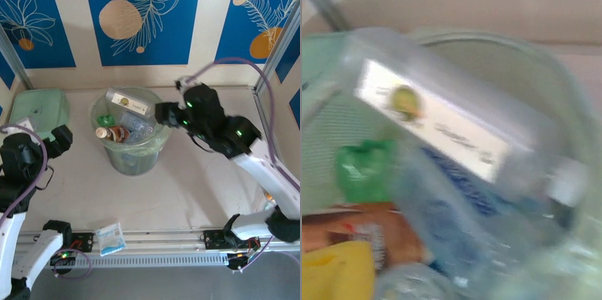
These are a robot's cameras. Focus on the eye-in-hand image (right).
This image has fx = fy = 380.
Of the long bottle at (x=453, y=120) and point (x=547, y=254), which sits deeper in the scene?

The long bottle at (x=453, y=120)

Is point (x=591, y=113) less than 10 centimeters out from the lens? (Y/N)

N

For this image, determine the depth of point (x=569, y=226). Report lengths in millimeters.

Around 204 millimeters

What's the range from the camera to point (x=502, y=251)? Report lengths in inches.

Around 9.2 inches

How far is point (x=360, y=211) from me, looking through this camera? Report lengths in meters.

Around 0.298 meters

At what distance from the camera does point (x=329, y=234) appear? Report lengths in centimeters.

Around 27.2 centimeters

